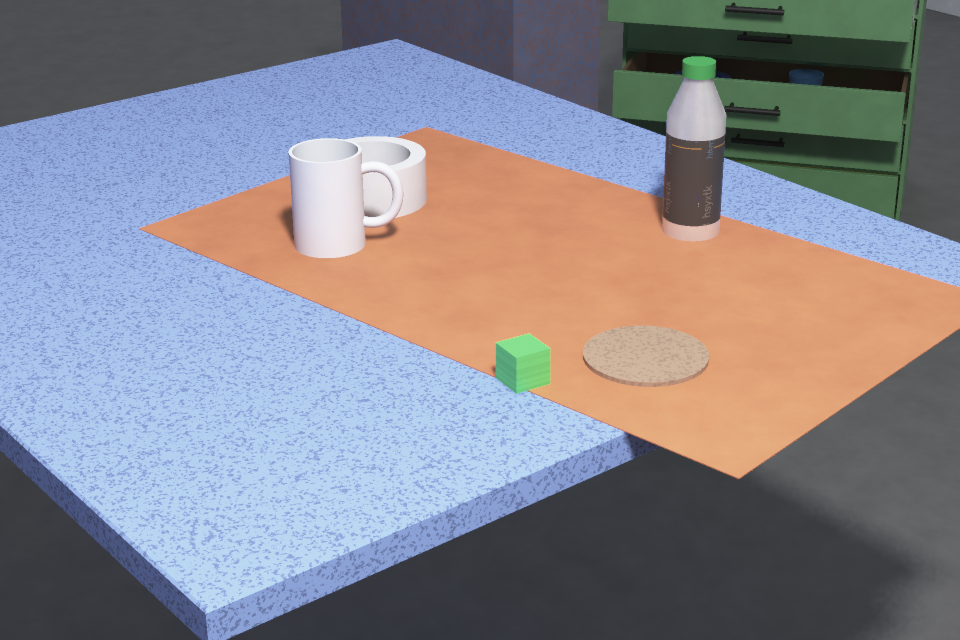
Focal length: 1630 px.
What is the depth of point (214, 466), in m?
1.159
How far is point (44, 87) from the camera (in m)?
4.106
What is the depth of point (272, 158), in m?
1.732
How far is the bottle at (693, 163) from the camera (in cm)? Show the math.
True size ~ 17.1 cm
Opposite edges: (690, 240), (699, 56)
Size in pixels = sqrt((699 - 690)**2 + (240 - 56)**2) = 184 px
Distance from the camera = focal length * true size / size in pixels = 1630 * 17.1 / 184 = 151.5 cm
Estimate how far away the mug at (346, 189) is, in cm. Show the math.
True size ~ 10.7 cm
Opposite edges: (343, 139), (350, 254)
Size in pixels = sqrt((350 - 343)**2 + (254 - 139)**2) = 115 px
Distance from the camera = focal length * true size / size in pixels = 1630 * 10.7 / 115 = 151.7 cm
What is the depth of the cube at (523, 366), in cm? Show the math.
True size ~ 4.4 cm
Opposite edges: (522, 335), (524, 391)
Size in pixels = sqrt((524 - 522)**2 + (391 - 335)**2) = 56 px
Distance from the camera = focal length * true size / size in pixels = 1630 * 4.4 / 56 = 128.1 cm
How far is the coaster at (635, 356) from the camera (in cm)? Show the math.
True size ~ 9.9 cm
Opposite edges: (583, 356), (708, 356)
Size in pixels = 708 - 583 = 125 px
Distance from the camera = focal length * true size / size in pixels = 1630 * 9.9 / 125 = 129.1 cm
